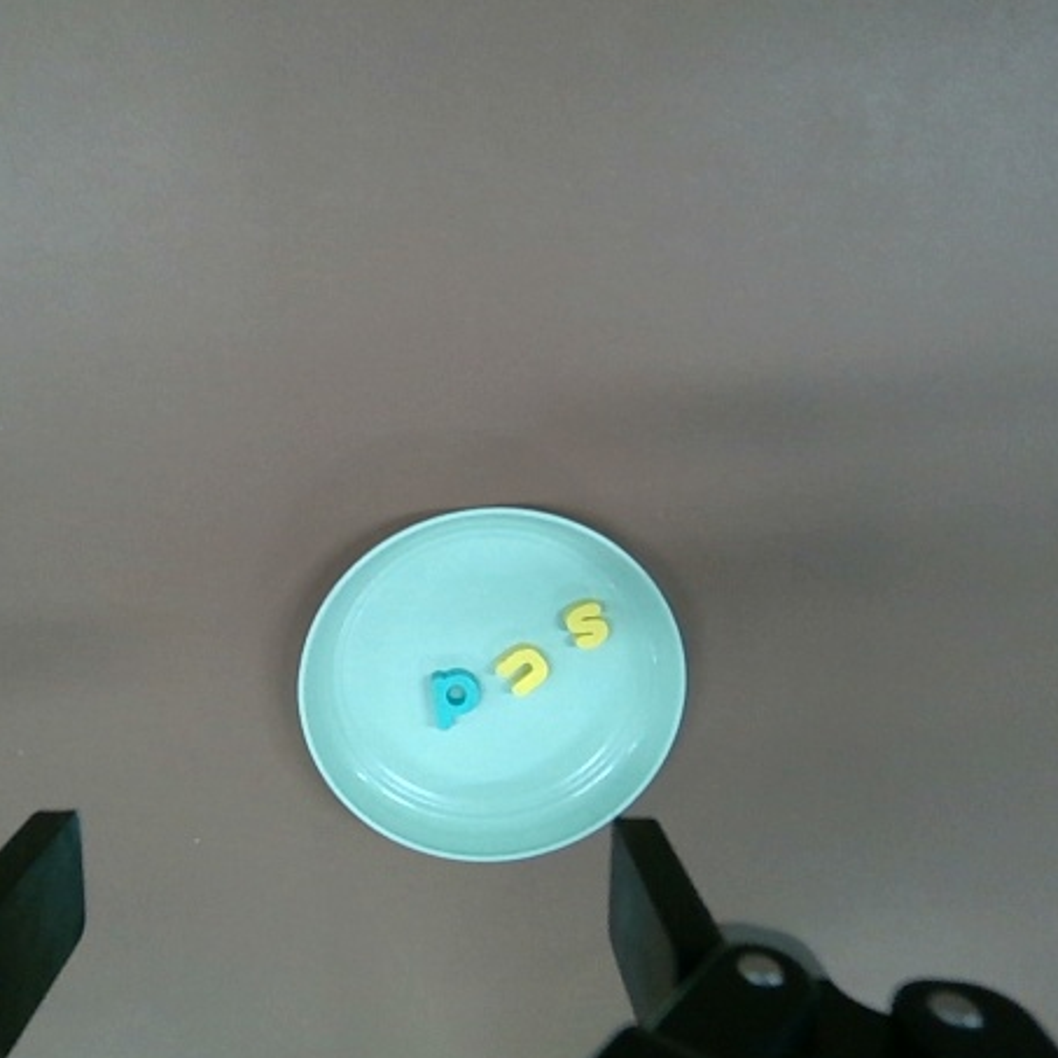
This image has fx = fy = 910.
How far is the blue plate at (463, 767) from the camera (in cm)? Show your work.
Actual size ~ 19.7 cm
Edges: (300, 685), (683, 685)
Size in the image = 683 - 300 = 383 px
Distance from the camera = focal length * actual size / size in the image = 910 * 19.7 / 383 = 46.8 cm
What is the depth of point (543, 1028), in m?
0.55
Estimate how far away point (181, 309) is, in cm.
43.2
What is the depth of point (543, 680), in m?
0.48
